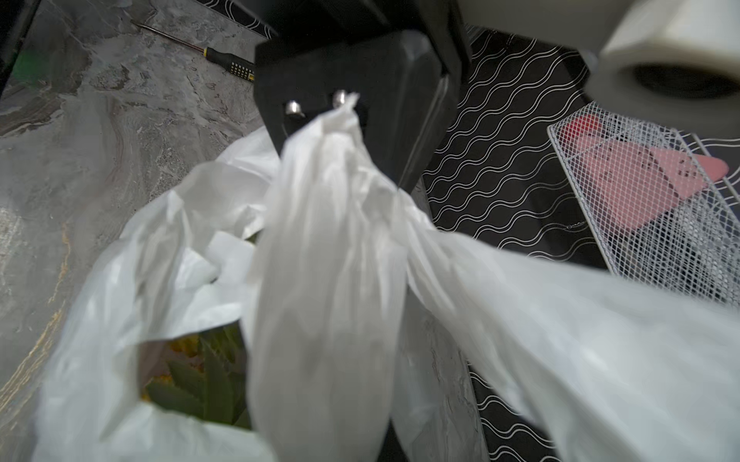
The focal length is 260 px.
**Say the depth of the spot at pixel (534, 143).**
about 53.7 cm

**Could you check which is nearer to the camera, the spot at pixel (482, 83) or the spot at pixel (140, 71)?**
the spot at pixel (140, 71)

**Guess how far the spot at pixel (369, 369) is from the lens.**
about 7.0 cm

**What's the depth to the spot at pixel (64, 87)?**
about 30.8 cm

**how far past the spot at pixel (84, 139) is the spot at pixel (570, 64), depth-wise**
about 19.6 cm

